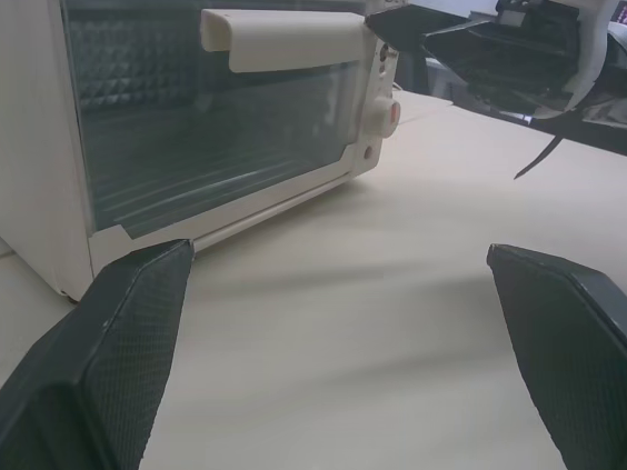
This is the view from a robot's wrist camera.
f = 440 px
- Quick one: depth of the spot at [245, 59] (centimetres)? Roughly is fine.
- 21 centimetres
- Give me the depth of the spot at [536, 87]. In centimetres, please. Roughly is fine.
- 24 centimetres
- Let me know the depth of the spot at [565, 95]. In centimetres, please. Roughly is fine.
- 24 centimetres
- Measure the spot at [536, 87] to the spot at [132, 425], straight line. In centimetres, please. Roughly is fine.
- 26 centimetres
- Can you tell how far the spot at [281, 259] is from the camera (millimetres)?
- 308 millimetres
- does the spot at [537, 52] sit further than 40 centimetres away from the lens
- Nope
